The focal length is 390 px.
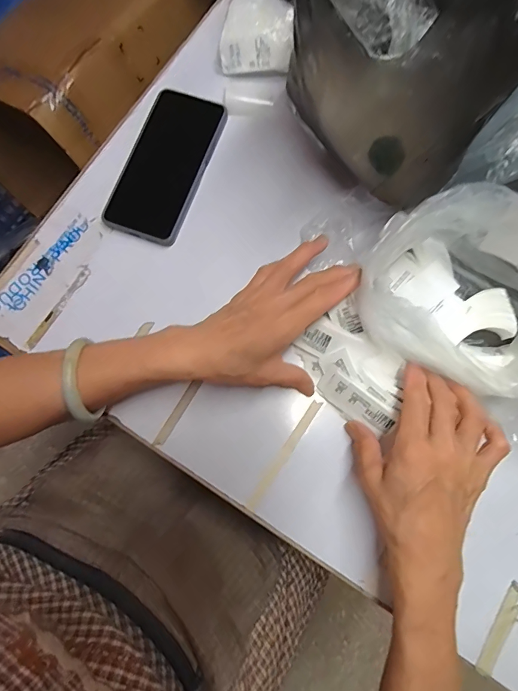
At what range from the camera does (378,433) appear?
0.345m

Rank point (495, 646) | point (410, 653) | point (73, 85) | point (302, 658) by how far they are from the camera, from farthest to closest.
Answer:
point (302, 658)
point (73, 85)
point (495, 646)
point (410, 653)

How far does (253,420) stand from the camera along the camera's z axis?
0.373 metres

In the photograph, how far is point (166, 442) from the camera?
1.201 ft

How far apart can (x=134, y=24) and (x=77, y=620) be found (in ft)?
2.567

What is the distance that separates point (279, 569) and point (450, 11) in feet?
1.476

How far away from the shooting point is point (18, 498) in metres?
0.389

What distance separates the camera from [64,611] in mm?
290

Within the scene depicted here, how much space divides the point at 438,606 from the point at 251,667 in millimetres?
187

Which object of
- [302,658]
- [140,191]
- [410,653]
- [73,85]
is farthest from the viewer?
[302,658]

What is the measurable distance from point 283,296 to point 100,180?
241 mm

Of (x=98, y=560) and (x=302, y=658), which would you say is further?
(x=302, y=658)

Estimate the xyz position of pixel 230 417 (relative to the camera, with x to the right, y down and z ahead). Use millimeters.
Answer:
(-27, 68, 375)

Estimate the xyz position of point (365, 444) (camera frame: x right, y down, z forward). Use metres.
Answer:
(0.088, 0.081, 0.326)

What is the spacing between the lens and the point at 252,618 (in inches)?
14.58

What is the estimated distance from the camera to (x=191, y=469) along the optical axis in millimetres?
363

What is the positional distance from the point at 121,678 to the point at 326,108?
0.439 metres

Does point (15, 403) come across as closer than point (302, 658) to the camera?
Yes

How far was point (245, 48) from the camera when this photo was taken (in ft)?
1.353

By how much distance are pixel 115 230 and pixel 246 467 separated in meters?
0.268

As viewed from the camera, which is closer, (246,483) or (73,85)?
(246,483)

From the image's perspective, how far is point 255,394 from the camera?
37.5cm

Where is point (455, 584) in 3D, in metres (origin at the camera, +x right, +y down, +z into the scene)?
(0.136, 0.165, 0.273)
